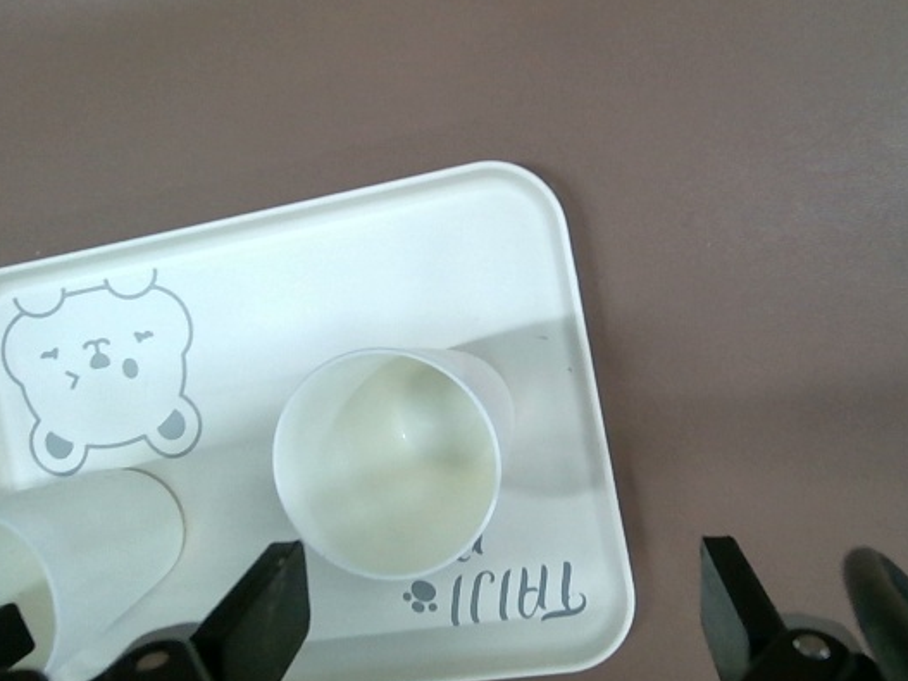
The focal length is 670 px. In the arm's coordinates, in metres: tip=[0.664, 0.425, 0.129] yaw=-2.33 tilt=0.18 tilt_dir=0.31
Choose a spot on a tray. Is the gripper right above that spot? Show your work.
Tray: pixel (216, 312)
Spot straight below the gripper: (566, 435)
Gap right in the image: about -0.163 m
Gap up in the image: about 0.055 m
Image right, in the arm's axes = (cos(yaw), sin(yaw)) = (cos(-2.33), sin(-2.33)) = (-0.688, -0.725)
Image up, in the arm's axes = (-sin(yaw), cos(yaw)) = (0.725, -0.688)
Move = gap right * image right + gap up * image up = -0.163 * (-0.688, -0.725) + 0.055 * (0.725, -0.688) = (0.152, 0.080) m
New position = tip + move = (0.664, 0.425) + (0.152, 0.080) = (0.816, 0.505) m
Distance to move = sqrt(0.152^2 + 0.080^2) = 0.172 m
Lined up (within 0.02 m)? 0.172 >= 0.02, so no
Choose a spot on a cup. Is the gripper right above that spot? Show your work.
Cup: pixel (85, 543)
Spot straight below the gripper: (566, 435)
Gap right in the image: about -0.177 m
Gap up in the image: about -0.031 m
Image right, in the arm's axes = (cos(yaw), sin(yaw)) = (cos(-2.33), sin(-2.33)) = (-0.688, -0.725)
Image up, in the arm's axes = (-sin(yaw), cos(yaw)) = (0.725, -0.688)
Move = gap right * image right + gap up * image up = -0.177 * (-0.688, -0.725) + (-0.031) * (0.725, -0.688) = (0.099, 0.150) m
New position = tip + move = (0.664, 0.425) + (0.099, 0.150) = (0.763, 0.575) m
Distance to move = sqrt(0.099^2 + 0.150^2) = 0.180 m
Lined up (within 0.02 m)? 0.180 >= 0.02, so no
